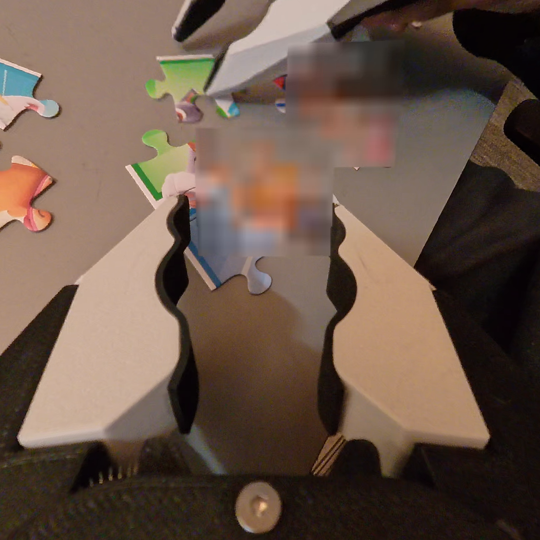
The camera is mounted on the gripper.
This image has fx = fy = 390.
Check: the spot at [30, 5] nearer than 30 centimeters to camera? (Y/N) Y.
